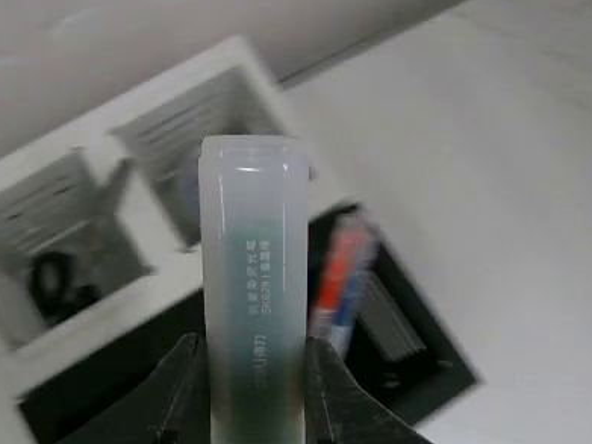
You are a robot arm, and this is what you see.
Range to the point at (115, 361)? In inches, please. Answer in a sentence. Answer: The camera is separated from the point at (115, 361) by 10.4 in.
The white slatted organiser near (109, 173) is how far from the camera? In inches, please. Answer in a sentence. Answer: Measured from the camera, the white slatted organiser near (109, 173) is 11.5 in away.
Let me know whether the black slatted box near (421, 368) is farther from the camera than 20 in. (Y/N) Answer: N
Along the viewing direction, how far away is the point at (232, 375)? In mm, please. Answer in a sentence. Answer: The distance from the camera to the point at (232, 375) is 132 mm.
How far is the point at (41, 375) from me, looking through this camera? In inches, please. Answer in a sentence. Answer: The distance between the lens and the point at (41, 375) is 10.3 in.
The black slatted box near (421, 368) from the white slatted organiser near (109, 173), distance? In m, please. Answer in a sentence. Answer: Measured point to point, the black slatted box near (421, 368) and the white slatted organiser near (109, 173) are 0.184 m apart.
